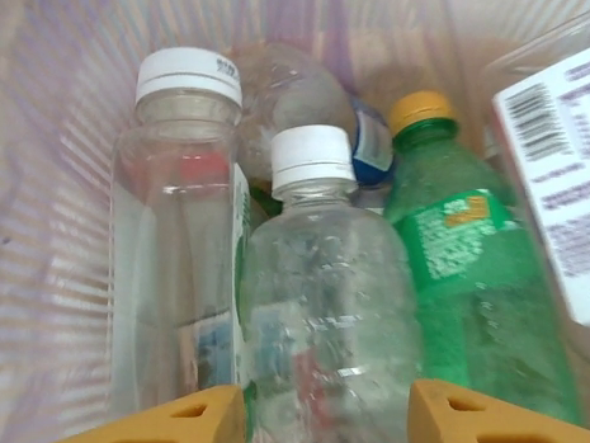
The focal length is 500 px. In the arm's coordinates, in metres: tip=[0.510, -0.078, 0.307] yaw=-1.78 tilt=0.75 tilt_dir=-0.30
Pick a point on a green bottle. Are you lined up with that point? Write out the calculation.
Green bottle: pixel (487, 310)
Where the gripper would land if lowered vertically: (310, 396)
Offset right in the image ≈ 0.063 m
Offset up in the image ≈ 0.028 m
Image right, in the arm's axes = (cos(yaw), sin(yaw)) = (cos(-1.78), sin(-1.78)) = (-0.208, -0.978)
Image up, in the arm's axes = (-sin(yaw), cos(yaw)) = (0.978, -0.208)
Move = offset right * image right + offset up * image up = 0.063 * (-0.208, -0.978) + 0.028 * (0.978, -0.208) = (0.014, -0.067) m
New position = tip + move = (0.510, -0.078) + (0.014, -0.067) = (0.524, -0.145) m
Length of the move = sqrt(0.014^2 + (-0.067)^2) = 0.068 m
Lined up (within 0.02 m)? 0.068 >= 0.02, so no
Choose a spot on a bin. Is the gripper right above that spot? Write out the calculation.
Bin: pixel (50, 8)
Where the gripper would land if lowered vertically: (310, 396)
Offset right in the image ≈ -0.073 m
Offset up in the image ≈ 0.102 m
Image right, in the arm's axes = (cos(yaw), sin(yaw)) = (cos(-1.78), sin(-1.78)) = (-0.208, -0.978)
Image up, in the arm's axes = (-sin(yaw), cos(yaw)) = (0.978, -0.208)
Move = offset right * image right + offset up * image up = -0.073 * (-0.208, -0.978) + 0.102 * (0.978, -0.208) = (0.115, 0.050) m
New position = tip + move = (0.510, -0.078) + (0.115, 0.050) = (0.625, -0.028) m
Length of the move = sqrt(0.115^2 + 0.050^2) = 0.125 m
Lined up (within 0.02 m)? 0.125 >= 0.02, so no
